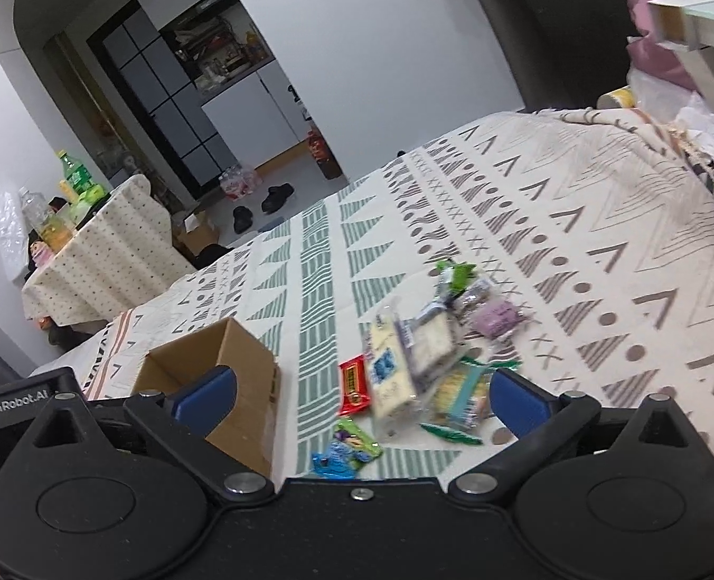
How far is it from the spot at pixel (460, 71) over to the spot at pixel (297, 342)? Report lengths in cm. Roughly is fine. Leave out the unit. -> 143
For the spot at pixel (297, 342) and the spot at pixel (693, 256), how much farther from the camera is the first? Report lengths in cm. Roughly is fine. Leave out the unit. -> 23
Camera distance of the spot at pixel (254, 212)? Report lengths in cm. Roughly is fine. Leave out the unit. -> 229
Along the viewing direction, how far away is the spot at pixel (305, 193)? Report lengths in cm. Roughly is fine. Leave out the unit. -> 211
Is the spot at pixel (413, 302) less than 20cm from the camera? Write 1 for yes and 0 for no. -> 0
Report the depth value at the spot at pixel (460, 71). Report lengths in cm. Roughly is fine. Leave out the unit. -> 141
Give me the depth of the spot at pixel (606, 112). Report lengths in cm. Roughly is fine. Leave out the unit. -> 40
